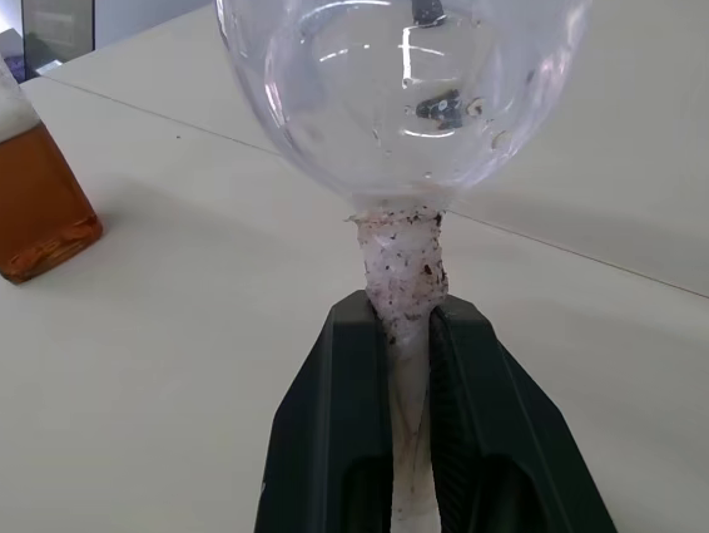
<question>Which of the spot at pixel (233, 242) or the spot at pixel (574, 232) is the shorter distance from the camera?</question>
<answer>spot at pixel (574, 232)</answer>
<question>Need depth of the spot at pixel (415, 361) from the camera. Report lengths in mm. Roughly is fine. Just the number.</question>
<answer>83</answer>
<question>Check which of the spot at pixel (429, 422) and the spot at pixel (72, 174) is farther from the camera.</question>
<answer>spot at pixel (72, 174)</answer>
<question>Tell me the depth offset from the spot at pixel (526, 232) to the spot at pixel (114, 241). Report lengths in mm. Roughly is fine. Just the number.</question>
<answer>48</answer>
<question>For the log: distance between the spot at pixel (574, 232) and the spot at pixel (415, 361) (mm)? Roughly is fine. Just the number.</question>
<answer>143</answer>
